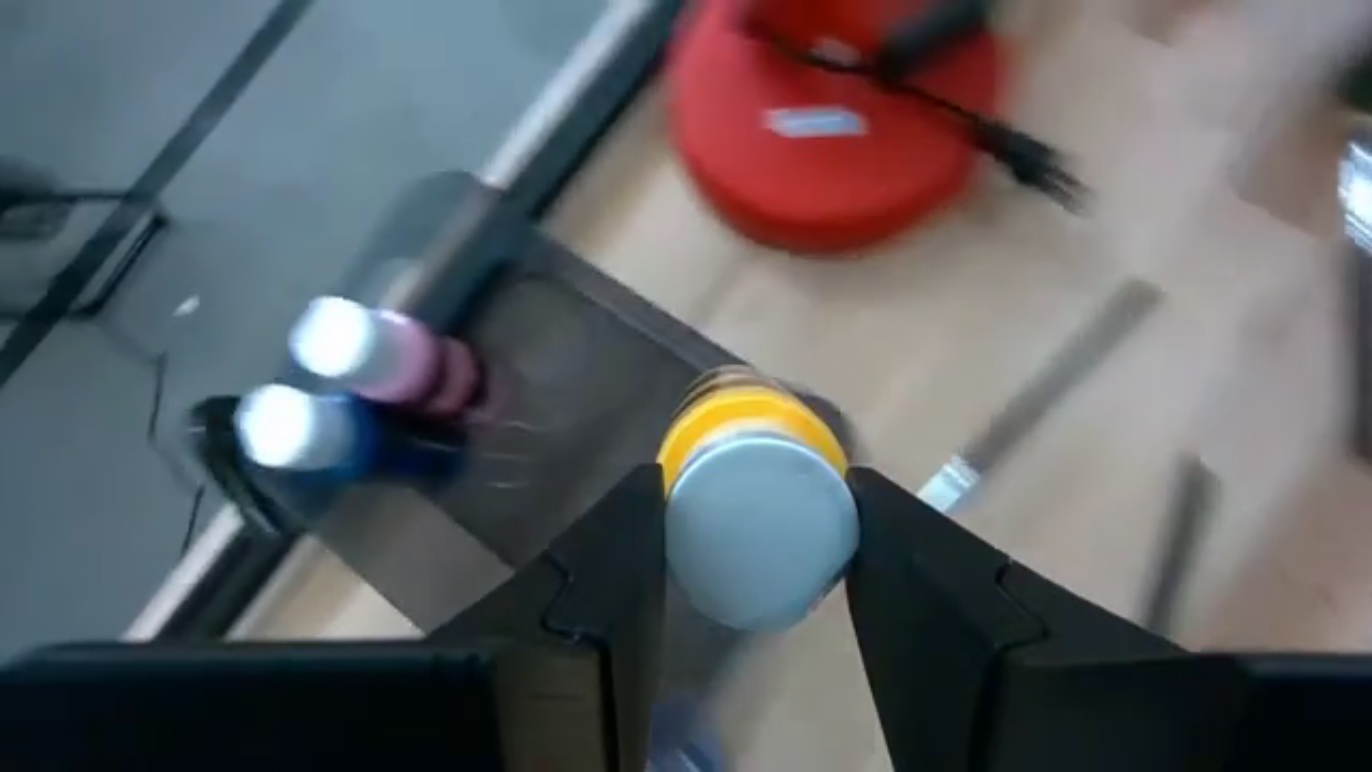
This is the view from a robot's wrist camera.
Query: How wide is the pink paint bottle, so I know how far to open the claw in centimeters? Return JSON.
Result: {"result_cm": 3.2}
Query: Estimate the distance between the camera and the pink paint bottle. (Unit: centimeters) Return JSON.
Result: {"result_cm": 22.8}
